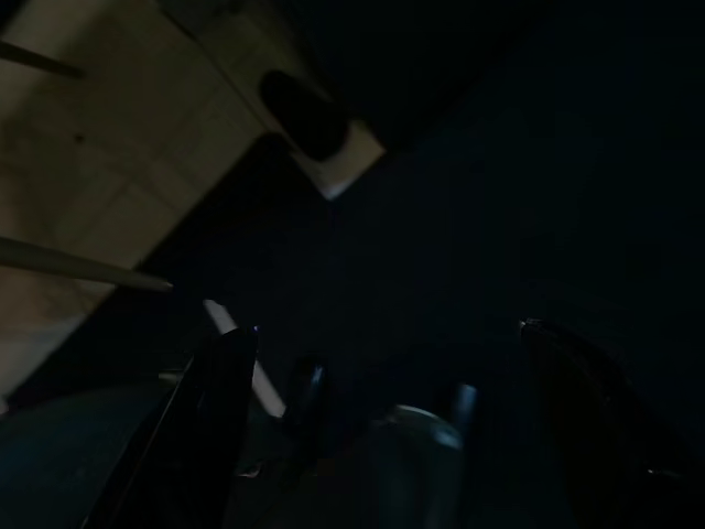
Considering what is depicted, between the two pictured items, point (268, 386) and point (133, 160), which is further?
point (133, 160)

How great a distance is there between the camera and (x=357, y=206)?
0.675 meters

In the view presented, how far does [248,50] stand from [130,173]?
354mm

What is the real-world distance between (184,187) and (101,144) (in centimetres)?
30.1

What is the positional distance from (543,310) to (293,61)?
589mm

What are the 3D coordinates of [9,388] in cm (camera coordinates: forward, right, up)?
(94.6, -73.2, -28.0)

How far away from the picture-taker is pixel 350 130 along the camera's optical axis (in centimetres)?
70.7

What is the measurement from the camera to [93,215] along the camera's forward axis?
0.952 meters

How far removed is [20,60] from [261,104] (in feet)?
1.769

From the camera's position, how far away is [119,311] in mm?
848

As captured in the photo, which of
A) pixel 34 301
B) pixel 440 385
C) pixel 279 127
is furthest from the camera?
pixel 34 301

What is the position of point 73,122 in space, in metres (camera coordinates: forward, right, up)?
(1.037, -0.654, 0.313)

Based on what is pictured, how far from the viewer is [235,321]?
73.4 centimetres

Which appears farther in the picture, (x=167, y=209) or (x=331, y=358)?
(x=167, y=209)

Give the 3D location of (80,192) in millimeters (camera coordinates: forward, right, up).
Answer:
(984, -604, 143)

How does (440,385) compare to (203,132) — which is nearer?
(440,385)

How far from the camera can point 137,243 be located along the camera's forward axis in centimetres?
87.6

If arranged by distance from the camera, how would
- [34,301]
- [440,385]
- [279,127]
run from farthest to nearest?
[34,301]
[279,127]
[440,385]

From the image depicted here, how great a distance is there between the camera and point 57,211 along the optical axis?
100.3cm

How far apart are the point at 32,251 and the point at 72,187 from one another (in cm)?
41.5

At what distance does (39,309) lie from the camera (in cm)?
96.7

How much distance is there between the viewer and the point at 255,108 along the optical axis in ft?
2.644

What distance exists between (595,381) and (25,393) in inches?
44.28
